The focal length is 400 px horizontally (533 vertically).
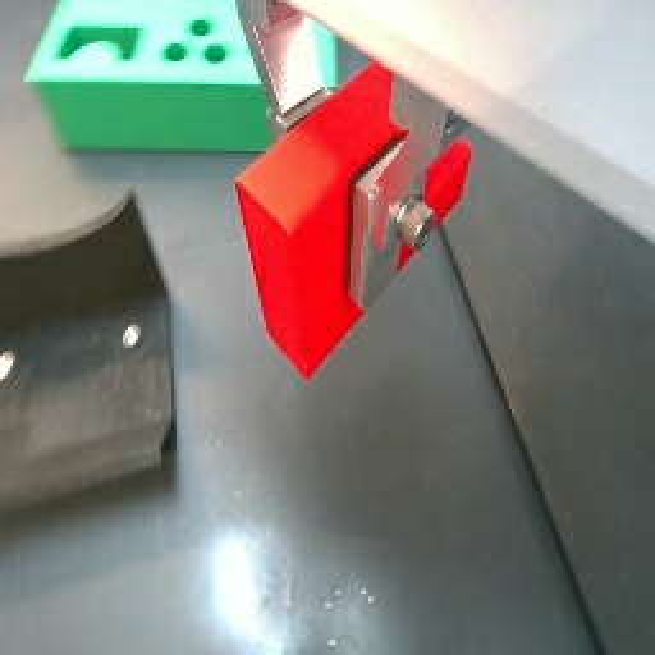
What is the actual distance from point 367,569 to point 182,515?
0.104m

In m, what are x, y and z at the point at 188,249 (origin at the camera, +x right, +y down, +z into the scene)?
(-0.098, -0.044, 0.298)

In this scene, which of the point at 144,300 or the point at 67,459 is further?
the point at 144,300

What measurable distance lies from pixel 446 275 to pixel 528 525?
0.136 meters

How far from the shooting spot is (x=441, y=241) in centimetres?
30.9

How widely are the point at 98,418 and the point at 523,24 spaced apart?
0.251 metres

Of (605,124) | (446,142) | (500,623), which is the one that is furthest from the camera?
(500,623)

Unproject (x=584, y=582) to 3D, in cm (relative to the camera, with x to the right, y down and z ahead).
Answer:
(13.8, 9.9, 20.5)

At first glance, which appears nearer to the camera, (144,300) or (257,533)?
(257,533)

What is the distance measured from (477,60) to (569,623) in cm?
23.1

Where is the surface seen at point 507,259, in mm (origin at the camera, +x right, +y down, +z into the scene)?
(125, -34, 263)

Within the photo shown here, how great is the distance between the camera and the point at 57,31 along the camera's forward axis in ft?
1.044

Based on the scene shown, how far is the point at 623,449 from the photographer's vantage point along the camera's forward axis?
203 millimetres

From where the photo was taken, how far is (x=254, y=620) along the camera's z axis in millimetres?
204

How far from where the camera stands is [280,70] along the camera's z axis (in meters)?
0.131

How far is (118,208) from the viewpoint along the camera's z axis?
0.723 ft

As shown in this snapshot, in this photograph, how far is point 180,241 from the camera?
0.985ft

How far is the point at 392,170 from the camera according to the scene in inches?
4.60

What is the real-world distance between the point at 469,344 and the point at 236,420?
0.526ft

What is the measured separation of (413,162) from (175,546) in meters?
0.193

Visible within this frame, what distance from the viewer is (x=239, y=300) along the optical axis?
0.281 m

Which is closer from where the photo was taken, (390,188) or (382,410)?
(390,188)

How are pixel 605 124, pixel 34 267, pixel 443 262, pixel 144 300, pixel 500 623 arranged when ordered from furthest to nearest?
pixel 443 262
pixel 144 300
pixel 34 267
pixel 500 623
pixel 605 124
